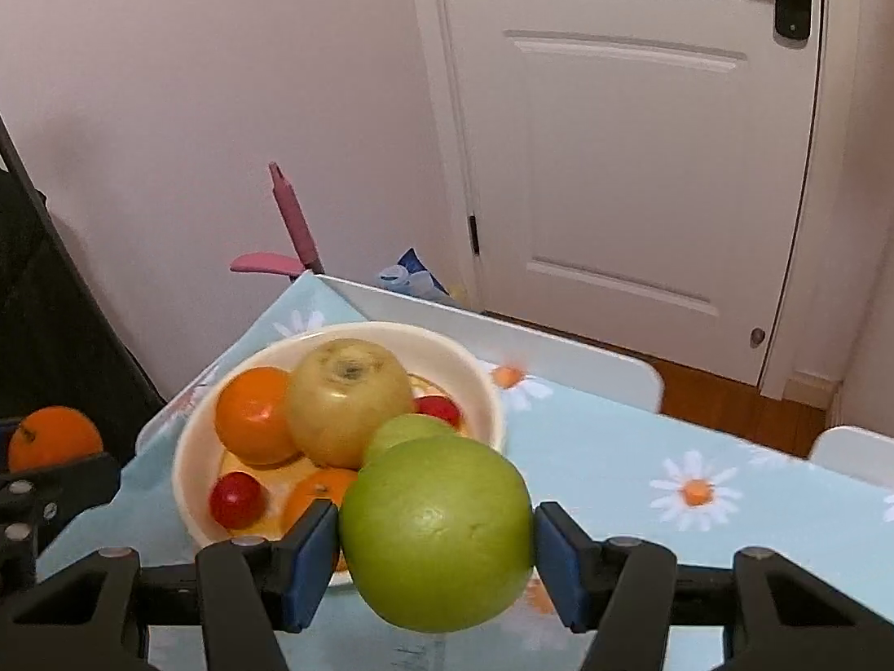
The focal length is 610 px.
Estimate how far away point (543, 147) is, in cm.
123.7
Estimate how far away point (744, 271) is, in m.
1.152
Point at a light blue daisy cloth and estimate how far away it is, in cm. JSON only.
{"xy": [579, 451], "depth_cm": 35.4}
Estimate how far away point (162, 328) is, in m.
0.878
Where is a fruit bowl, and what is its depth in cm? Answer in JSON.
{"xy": [438, 366], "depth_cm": 39.3}
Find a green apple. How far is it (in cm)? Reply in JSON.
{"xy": [433, 524], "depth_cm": 11.9}
